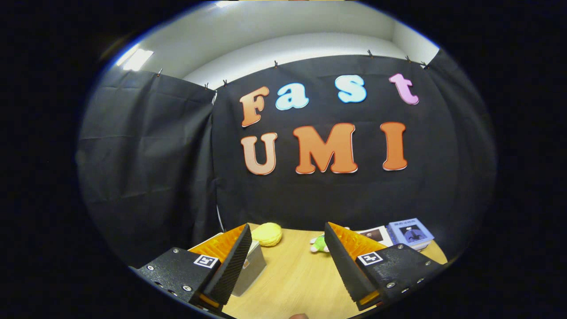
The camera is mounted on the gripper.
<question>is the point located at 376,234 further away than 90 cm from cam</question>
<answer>No</answer>
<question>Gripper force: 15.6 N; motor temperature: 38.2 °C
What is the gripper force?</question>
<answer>15.6 N</answer>
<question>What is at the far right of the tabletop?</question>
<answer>A blue box or book</answer>
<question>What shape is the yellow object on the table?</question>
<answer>It is roundish.</answer>
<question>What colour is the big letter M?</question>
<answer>The letter M is orange.</answer>
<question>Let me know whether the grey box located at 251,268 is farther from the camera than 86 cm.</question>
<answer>No</answer>
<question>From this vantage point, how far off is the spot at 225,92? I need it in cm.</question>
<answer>106.5 cm</answer>
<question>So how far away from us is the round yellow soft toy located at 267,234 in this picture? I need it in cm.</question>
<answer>61.0 cm</answer>
